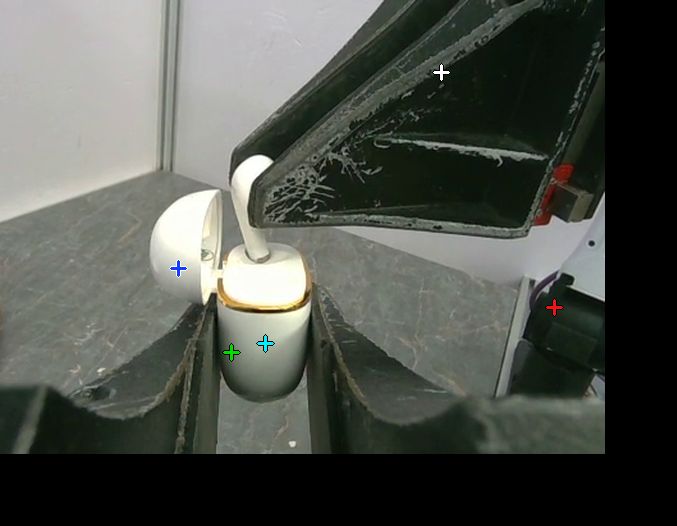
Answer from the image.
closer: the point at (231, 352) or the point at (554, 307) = point at (231, 352)
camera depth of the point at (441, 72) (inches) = 5.1
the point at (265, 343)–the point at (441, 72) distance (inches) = 3.2
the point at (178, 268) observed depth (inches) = 4.9
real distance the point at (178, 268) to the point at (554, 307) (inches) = 17.7
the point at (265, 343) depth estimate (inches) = 4.8
